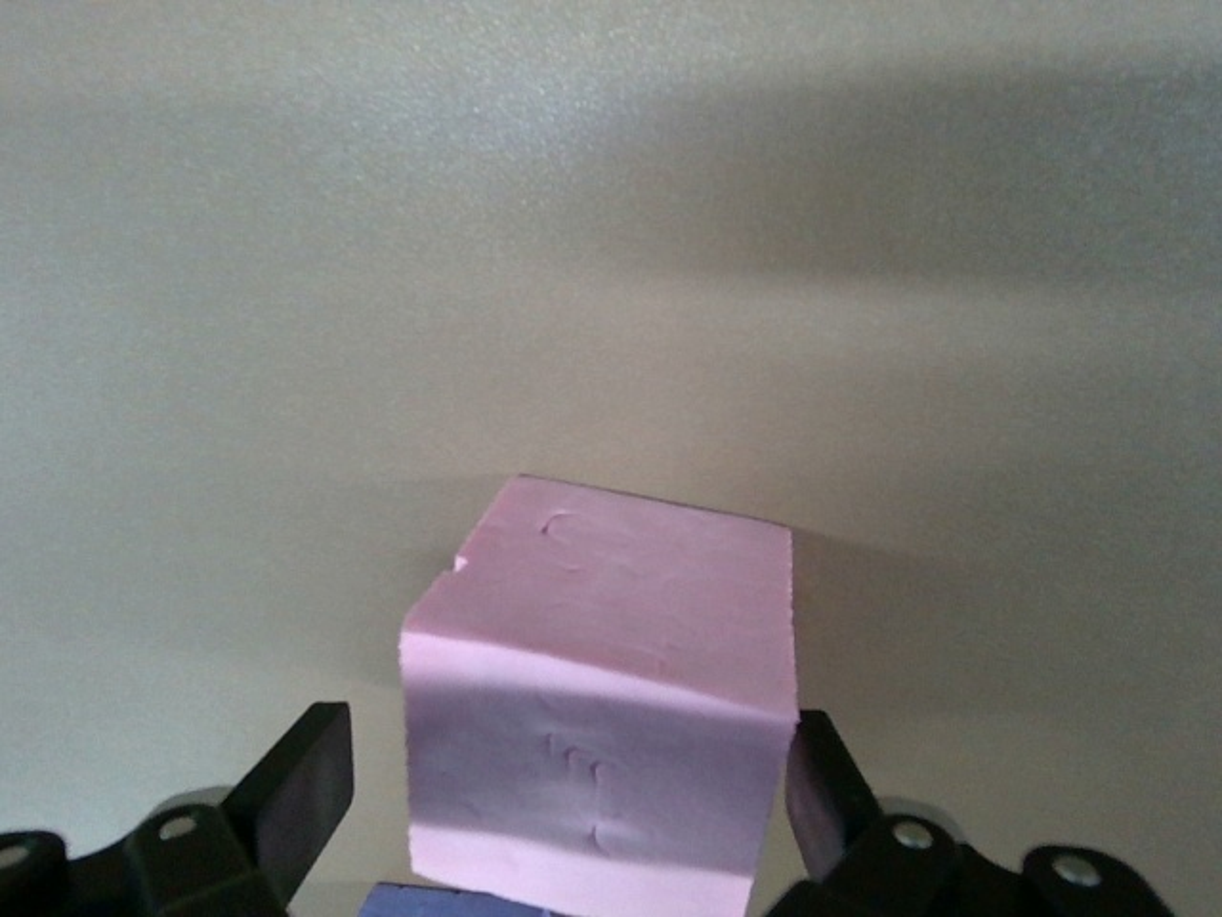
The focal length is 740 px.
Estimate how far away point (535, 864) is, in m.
0.129
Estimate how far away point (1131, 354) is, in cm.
13.3
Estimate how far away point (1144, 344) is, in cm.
13.2
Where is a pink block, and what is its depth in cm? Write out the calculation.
Location: (600, 682)
Opposite edges: (401, 666), (789, 741)
Size in pixels = sqrt((789 - 401)**2 + (741 - 666)**2) = 395 px
Actual size ~ 6.1 cm
Depth = focal length * actual size / size in pixels = 740 * 6.1 / 395 = 11.4 cm
